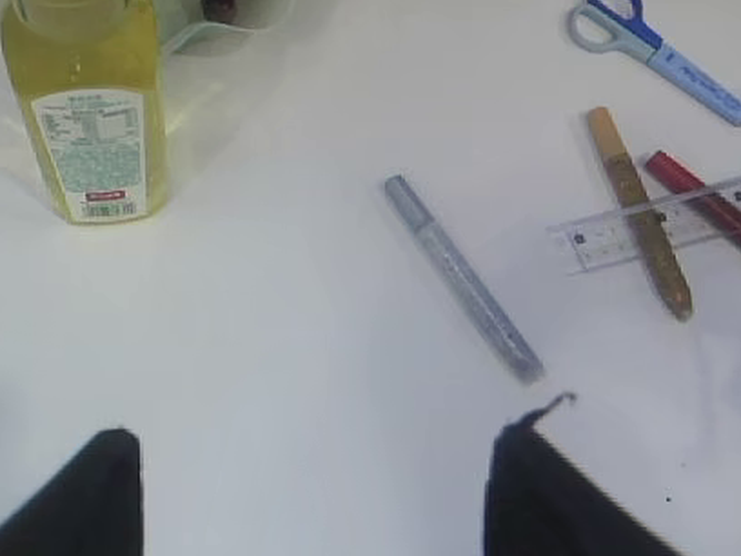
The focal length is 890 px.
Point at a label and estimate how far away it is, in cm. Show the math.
Location: (89, 128)
Edges: (51, 158), (145, 152)
Size in pixels = √((145 − 51)² + (158 − 152)²) = 94 px
True size ≈ 4.0 cm
Depth = focal length × true size / size in pixels = 890 × 4.0 / 94 = 37.9 cm
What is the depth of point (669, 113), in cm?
52.9
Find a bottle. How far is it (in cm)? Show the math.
Location: (77, 24)
Edges: (0, 39), (156, 28)
Size in pixels = √((156 − 0)² + (39 − 28)²) = 156 px
True size ≈ 5.8 cm
Depth = focal length × true size / size in pixels = 890 × 5.8 / 156 = 33.1 cm
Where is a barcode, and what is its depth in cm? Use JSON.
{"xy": [126, 209], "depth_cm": 44.3}
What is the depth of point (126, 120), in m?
0.365
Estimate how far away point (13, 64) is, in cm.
33.7
